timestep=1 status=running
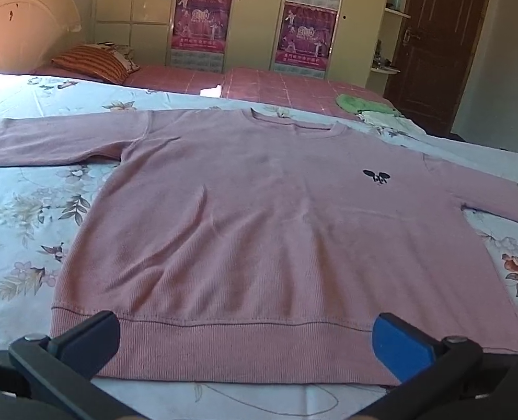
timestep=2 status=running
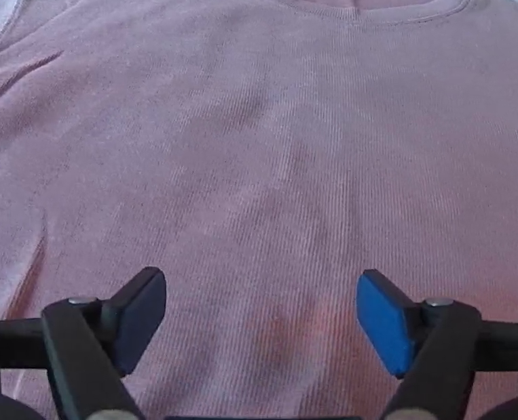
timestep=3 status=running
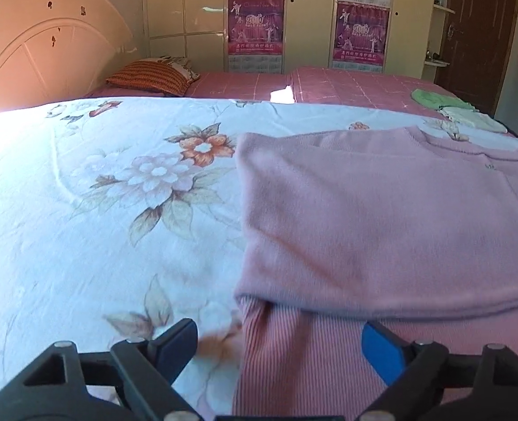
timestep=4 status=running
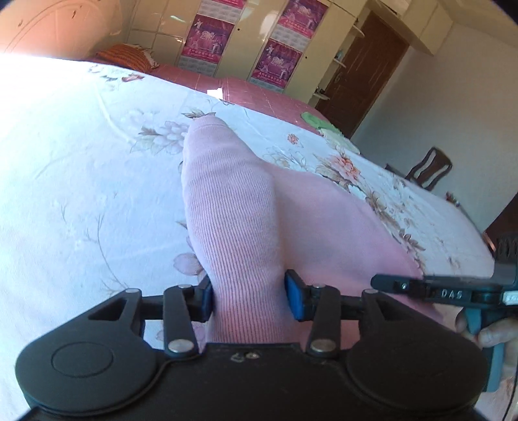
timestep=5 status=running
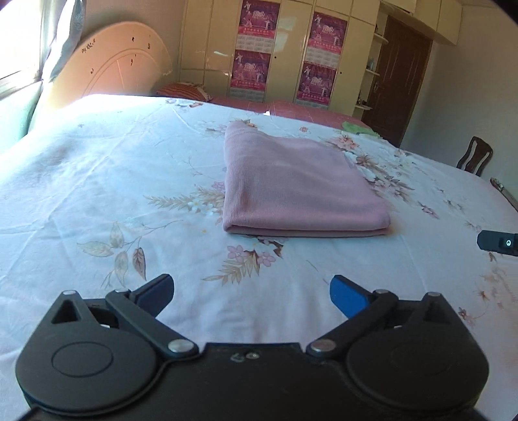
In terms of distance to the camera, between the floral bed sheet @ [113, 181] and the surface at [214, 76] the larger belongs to the surface at [214, 76].
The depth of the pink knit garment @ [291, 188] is 0.327 metres.
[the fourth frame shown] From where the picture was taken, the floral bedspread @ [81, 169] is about 0.184 metres away.
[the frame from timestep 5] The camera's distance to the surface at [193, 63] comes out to 2.148 metres.
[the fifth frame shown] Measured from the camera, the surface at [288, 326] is 0.206 metres away.
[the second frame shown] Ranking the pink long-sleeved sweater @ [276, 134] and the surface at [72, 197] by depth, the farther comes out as the pink long-sleeved sweater @ [276, 134].
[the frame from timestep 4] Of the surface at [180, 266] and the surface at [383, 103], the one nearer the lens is the surface at [180, 266].
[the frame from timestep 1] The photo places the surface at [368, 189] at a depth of 0.548 metres.
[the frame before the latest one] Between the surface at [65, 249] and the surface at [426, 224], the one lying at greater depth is the surface at [426, 224].
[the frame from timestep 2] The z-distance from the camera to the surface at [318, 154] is 0.248 metres.
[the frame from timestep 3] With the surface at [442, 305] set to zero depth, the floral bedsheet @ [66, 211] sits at 0.077 metres.
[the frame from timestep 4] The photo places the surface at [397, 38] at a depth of 2.133 metres.
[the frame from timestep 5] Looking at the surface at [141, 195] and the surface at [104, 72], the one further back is the surface at [104, 72].
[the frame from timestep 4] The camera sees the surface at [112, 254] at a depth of 0.151 metres.
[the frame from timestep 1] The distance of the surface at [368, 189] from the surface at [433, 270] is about 0.180 metres.
